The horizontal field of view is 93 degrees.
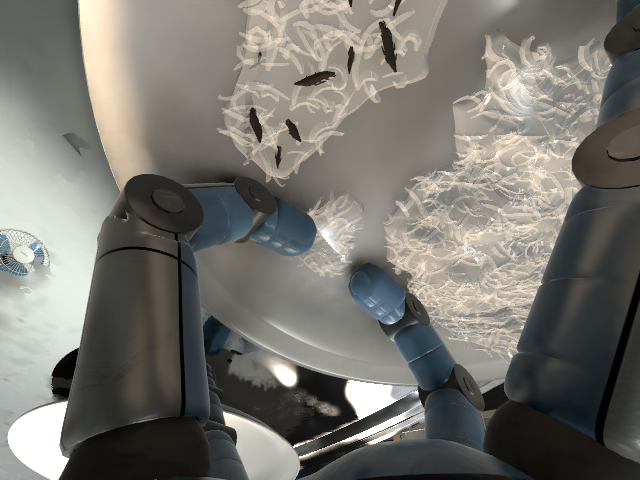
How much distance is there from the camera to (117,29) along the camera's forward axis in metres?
0.071

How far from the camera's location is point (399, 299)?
0.127 metres

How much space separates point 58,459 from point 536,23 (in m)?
0.377

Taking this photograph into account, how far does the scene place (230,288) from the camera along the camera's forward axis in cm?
12.4

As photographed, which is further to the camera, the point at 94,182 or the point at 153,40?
the point at 94,182

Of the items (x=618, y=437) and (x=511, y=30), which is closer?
(x=618, y=437)

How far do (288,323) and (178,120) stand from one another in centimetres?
9.3

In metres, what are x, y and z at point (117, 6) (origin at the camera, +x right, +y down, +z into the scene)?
(-0.046, -0.053, 0.069)

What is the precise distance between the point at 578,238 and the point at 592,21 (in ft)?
0.263

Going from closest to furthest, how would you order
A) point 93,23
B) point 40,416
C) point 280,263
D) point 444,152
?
point 93,23 → point 444,152 → point 280,263 → point 40,416

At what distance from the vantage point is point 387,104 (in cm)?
9.7

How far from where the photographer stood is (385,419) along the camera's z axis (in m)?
0.227

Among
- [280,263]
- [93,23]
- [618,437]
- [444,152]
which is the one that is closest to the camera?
[618,437]

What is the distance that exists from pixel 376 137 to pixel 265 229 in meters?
0.049

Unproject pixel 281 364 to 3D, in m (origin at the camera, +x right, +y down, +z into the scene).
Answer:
(-0.024, 0.077, 0.189)

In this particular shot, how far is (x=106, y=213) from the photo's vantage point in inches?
4.92

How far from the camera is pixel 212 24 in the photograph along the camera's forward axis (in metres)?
0.079

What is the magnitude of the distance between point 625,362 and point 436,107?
0.275 ft

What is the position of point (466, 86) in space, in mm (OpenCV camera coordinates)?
(45, -47, 95)

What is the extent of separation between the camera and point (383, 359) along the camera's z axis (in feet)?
0.509

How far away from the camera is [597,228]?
0.046 metres

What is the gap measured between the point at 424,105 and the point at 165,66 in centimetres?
7.6

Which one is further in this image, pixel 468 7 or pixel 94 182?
pixel 94 182
